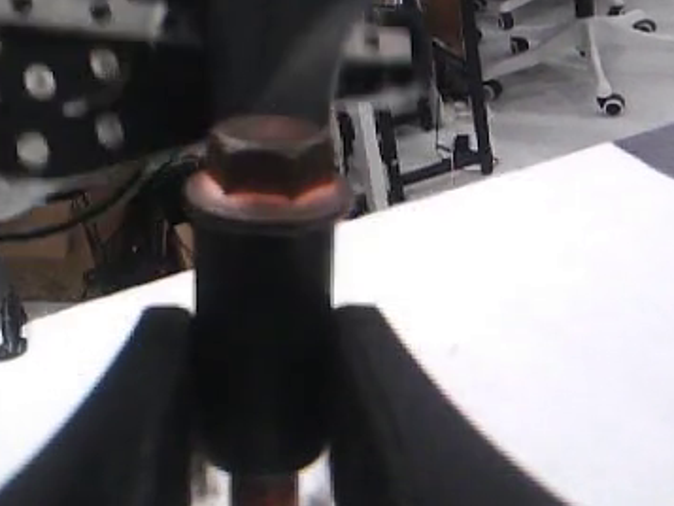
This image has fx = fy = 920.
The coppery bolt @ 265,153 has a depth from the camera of 10.5 cm.
